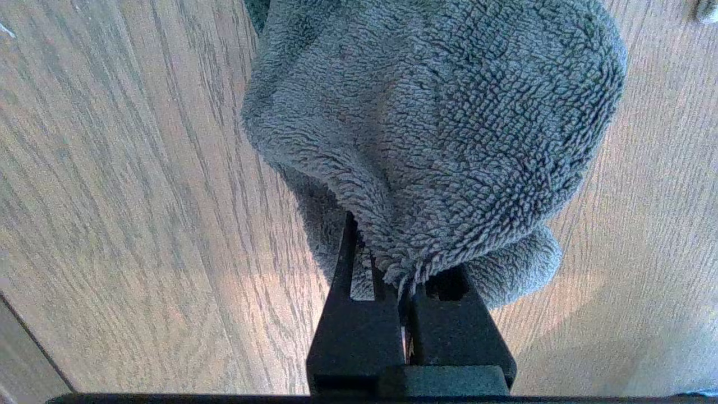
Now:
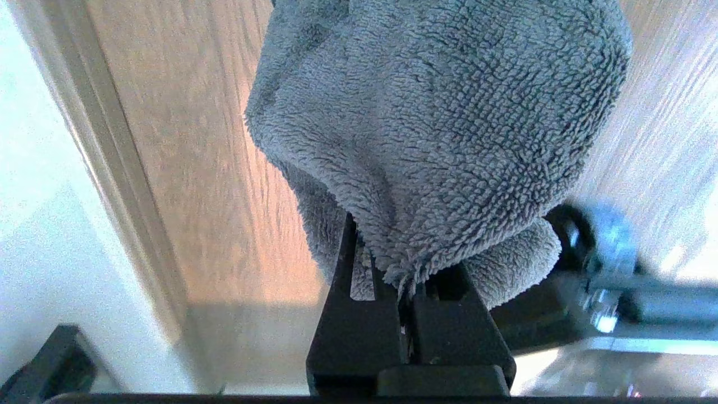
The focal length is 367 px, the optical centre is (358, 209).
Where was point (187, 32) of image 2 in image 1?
[184, 330]
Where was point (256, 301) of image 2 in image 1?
out of view
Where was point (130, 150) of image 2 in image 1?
out of view
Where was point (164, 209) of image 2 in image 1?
out of view
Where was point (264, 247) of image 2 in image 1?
out of view
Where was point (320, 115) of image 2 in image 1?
moved
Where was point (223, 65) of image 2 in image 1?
[241, 353]
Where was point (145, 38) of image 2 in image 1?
[120, 348]
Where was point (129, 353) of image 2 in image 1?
out of view
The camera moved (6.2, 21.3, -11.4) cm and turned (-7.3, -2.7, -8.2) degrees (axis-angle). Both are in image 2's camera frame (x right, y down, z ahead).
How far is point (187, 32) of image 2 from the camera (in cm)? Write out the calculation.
In image 1: (184, 330)
Lens distortion: small
Corrected for the turn = (184, 330) rotated by (7.3, 2.7, 8.2) degrees = (198, 255)
Parallax in y = 255 − 32 = 223 px
Pixels from centre = 255 − 209 = 46 px
Depth = (focal length × move down − pixels from centre × move ahead) ÷ parallax = (367 × 21.3 − 46 × (-11.4)) ÷ 223 = (7817.1 − (-524.4)) ÷ 223 = 8341.5 ÷ 223 = 37.4 cm
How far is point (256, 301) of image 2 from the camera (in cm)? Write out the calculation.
In image 1: out of view, so can't triangulate
Estimated depth ≈ 65.8 cm
